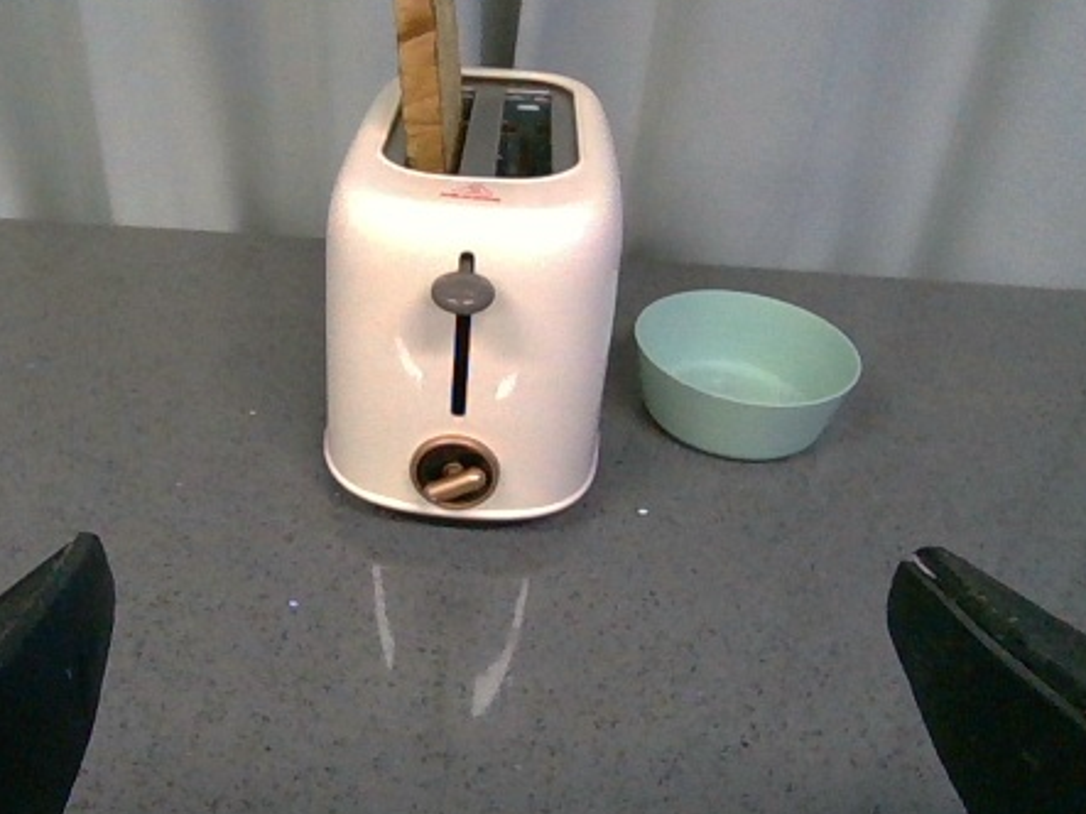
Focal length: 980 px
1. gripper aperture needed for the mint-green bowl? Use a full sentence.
To grasp the mint-green bowl, the gripper must open about 11.5 cm.
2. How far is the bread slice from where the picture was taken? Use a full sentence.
From the lens, the bread slice is about 42.7 cm away.
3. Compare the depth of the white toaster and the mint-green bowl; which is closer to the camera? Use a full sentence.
Of the white toaster and the mint-green bowl, nearest the camera position is the white toaster.
